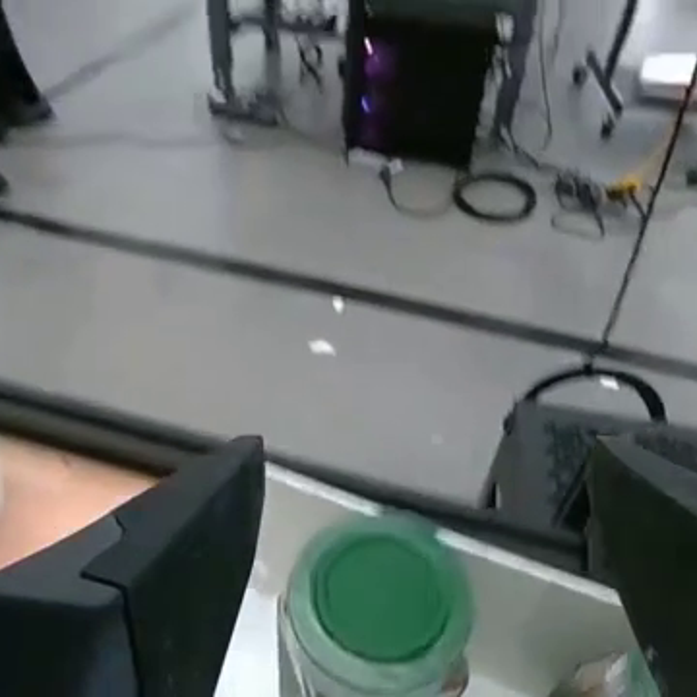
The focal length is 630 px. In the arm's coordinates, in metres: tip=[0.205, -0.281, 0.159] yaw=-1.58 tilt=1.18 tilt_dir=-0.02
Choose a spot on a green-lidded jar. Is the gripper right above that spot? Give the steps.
Green-lidded jar: pixel (378, 593)
Going straight down, the gripper lands at: (407, 602)
Gap right in the image ≈ -0.007 m
Gap up in the image ≈ 0.002 m
Image right, in the arm's axes = (cos(yaw), sin(yaw)) = (cos(-1.58), sin(-1.58)) = (-0.009, -1.000)
Image up, in the arm's axes = (-sin(yaw), cos(yaw)) = (1.000, -0.009)
Move = gap right × image right + gap up × image up = -0.007 × (-0.009, -1.000) + 0.002 × (1.000, -0.009) = (0.002, 0.007) m
Goal = tip + move = (0.205, -0.281) + (0.002, 0.007) = (0.207, -0.274) m
Length of the move = √(0.002² + 0.007²) = 0.007 m
Lined up (within 0.02 m)? 0.007 < 0.02, so yes
